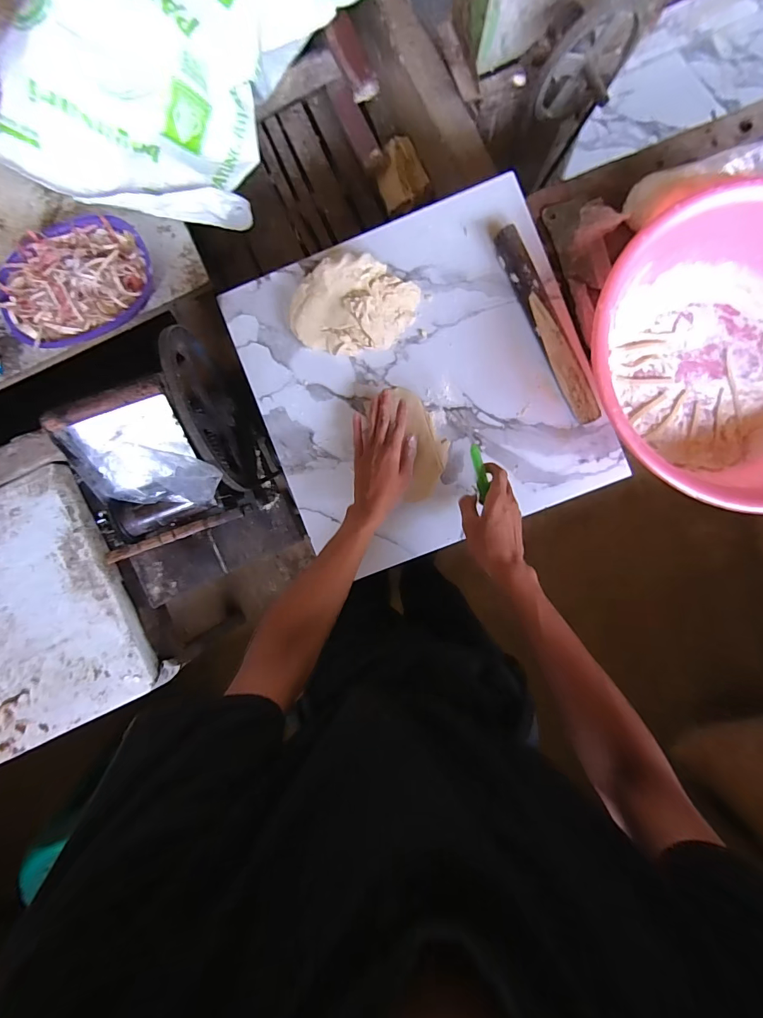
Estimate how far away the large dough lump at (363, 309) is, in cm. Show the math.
Edge pixels: (291, 303), (420, 303)
Physical size: about 19.2 cm
Size in the image = 420 - 291 = 129 px
Focal length: about 420 px
Depth = focal length * physical size / size in the image = 420 * 19.2 / 129 = 62.5 cm
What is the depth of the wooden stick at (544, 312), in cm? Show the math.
Edge pixels: (504, 226), (595, 420)
Physical size: about 32.0 cm
Size in the image = sqrt((595 - 504)^2 + (420 - 226)^2) = 214 px
Depth = focal length * physical size / size in the image = 420 * 32.0 / 214 = 62.8 cm
